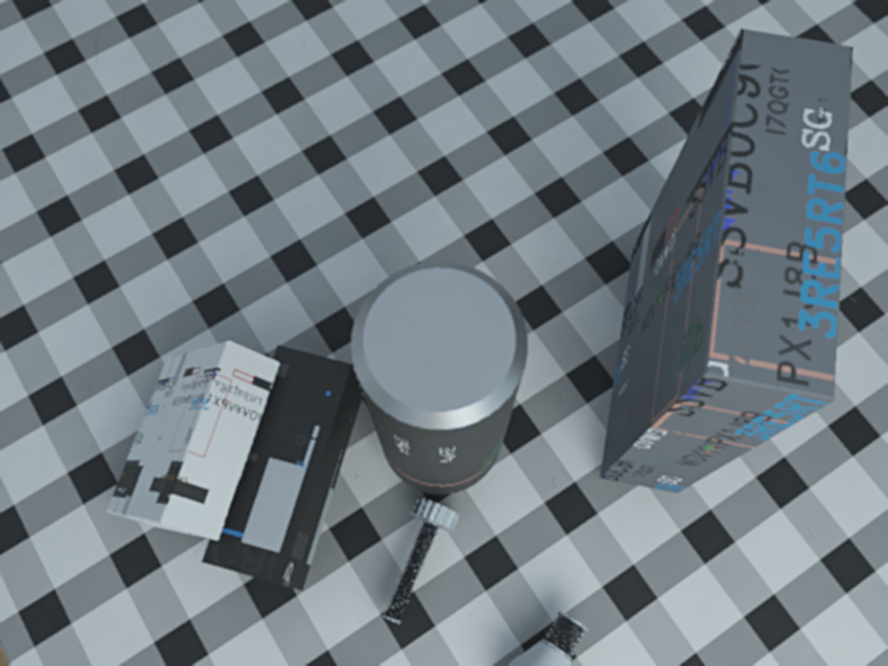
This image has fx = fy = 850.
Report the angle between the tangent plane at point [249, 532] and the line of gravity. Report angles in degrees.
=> 90
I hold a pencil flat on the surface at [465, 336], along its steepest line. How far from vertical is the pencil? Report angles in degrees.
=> 90
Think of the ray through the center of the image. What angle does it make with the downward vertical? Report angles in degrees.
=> 19
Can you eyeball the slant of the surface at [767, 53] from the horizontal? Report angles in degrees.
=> 0
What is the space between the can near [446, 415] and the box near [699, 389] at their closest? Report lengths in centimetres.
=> 4
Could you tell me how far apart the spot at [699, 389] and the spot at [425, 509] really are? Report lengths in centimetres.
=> 15
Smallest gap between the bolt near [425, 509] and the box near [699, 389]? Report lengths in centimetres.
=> 6
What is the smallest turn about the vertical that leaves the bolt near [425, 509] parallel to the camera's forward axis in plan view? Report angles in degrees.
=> 23
